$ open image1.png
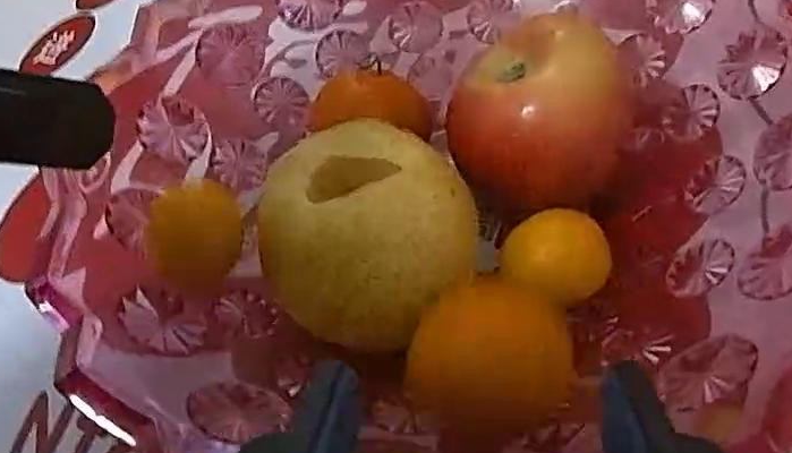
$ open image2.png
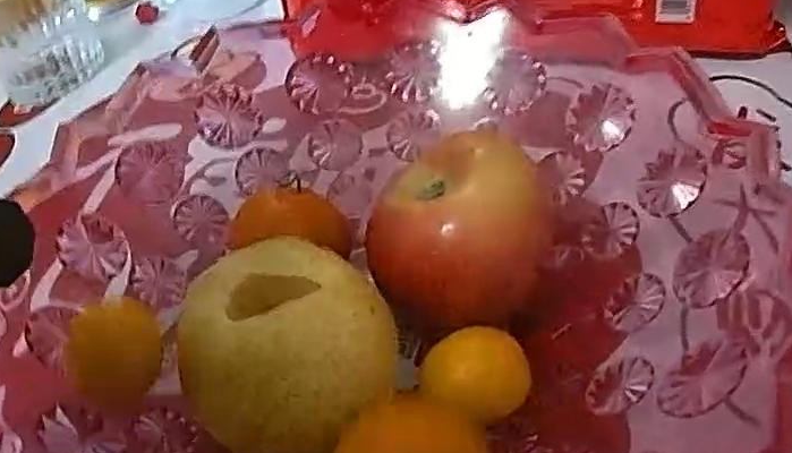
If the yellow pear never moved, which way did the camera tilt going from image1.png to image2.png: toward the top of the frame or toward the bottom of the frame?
toward the top of the frame

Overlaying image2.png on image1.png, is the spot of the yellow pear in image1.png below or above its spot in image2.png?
above

